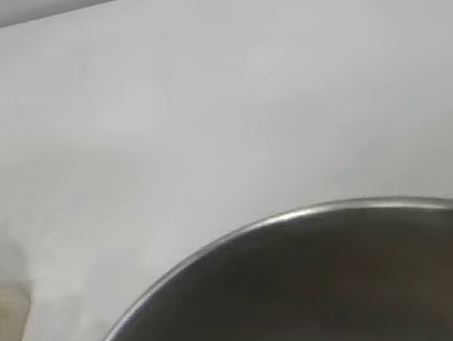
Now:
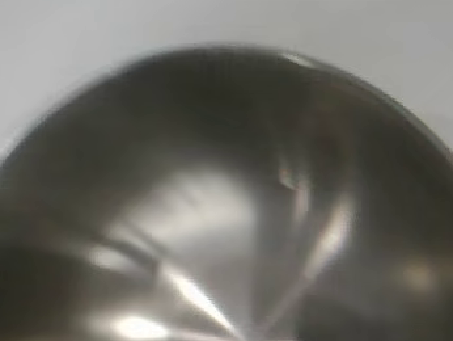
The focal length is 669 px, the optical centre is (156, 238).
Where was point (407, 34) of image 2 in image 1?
out of view
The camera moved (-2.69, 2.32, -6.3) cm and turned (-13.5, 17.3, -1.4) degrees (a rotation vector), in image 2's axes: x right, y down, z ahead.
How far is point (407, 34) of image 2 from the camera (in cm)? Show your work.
Match in image 1: out of view, so can't triangulate
Depth ≈ 31.9 cm
